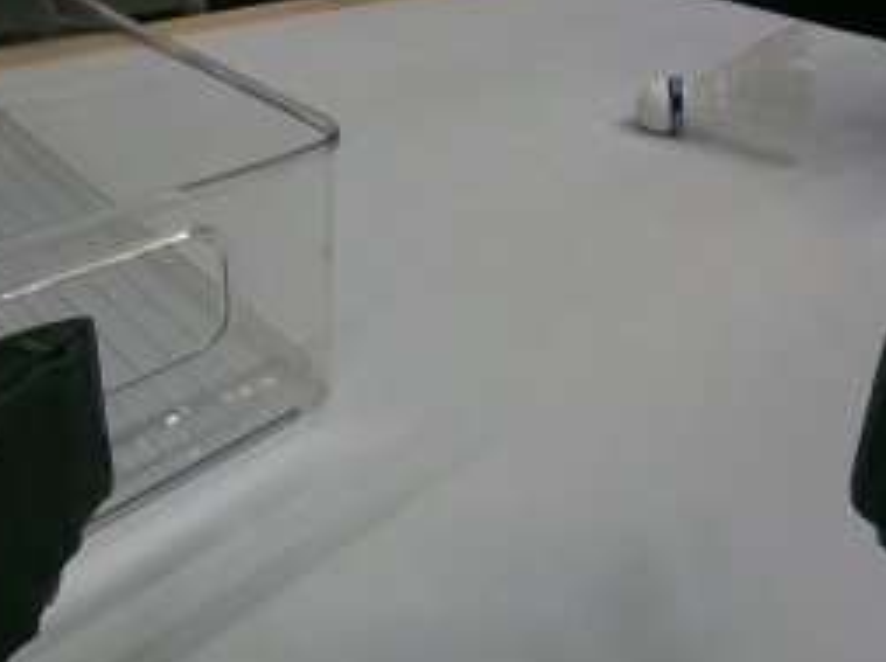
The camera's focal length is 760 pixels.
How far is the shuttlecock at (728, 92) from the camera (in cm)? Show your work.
Physical span ≈ 7.8 cm
Endpoints: (642, 92), (810, 92)
Apparent span = 810 - 642 = 168 px
Distance from the camera = focal length · physical span / apparent span = 760 · 7.8 / 168 = 35.3 cm
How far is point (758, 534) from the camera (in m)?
0.187
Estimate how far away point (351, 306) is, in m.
0.250
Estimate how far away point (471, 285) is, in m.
0.265
